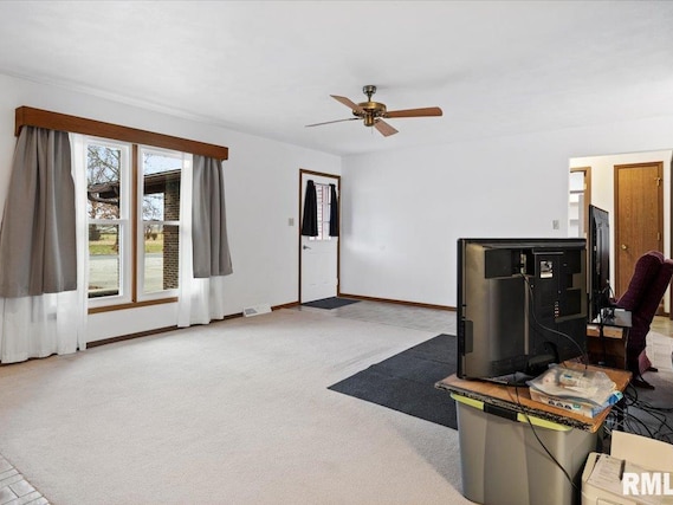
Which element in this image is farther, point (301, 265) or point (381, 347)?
point (301, 265)

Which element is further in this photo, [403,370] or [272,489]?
[403,370]

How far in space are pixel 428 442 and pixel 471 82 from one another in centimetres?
297

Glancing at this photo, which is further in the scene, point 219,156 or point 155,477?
point 219,156

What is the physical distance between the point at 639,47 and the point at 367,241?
15.2 feet

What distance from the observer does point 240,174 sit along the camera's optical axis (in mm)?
5638

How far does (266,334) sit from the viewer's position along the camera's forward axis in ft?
15.5

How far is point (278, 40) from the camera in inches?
116

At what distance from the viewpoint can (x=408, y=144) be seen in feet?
21.0

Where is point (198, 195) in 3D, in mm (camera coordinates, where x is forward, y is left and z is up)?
(4973, 1622, 666)

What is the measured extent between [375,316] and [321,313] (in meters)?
0.76

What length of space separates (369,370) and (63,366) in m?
2.59

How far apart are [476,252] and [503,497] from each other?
100 cm

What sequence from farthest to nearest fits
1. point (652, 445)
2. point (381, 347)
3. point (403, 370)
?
point (381, 347) > point (403, 370) > point (652, 445)

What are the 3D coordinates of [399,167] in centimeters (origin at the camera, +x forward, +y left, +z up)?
(669, -99, 135)

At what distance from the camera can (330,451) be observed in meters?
2.24

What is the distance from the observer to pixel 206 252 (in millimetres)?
5000

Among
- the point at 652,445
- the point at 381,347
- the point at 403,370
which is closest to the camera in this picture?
the point at 652,445

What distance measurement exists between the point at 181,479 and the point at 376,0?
272 centimetres

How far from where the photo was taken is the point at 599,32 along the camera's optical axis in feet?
9.09

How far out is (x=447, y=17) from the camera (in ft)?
8.50

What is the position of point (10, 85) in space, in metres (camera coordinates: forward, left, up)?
(3.64, 2.79, 1.43)

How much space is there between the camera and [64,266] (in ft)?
12.7
